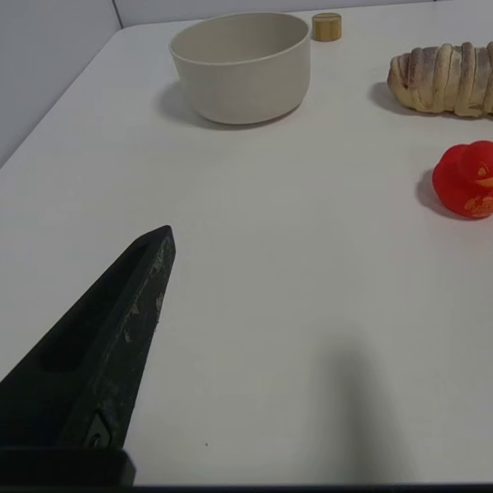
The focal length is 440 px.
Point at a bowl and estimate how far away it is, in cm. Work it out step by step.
Position in the image: (240, 64)
Opposite edges: (176, 72), (309, 65)
Size in pixels = √((309 - 176)² + (72 - 65)²) = 133 px
True size ≈ 10.1 cm
Depth = focal length · true size / size in pixels = 440 · 10.1 / 133 = 33.4 cm
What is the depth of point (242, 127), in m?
0.359
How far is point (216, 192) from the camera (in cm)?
30.2
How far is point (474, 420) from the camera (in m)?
0.180
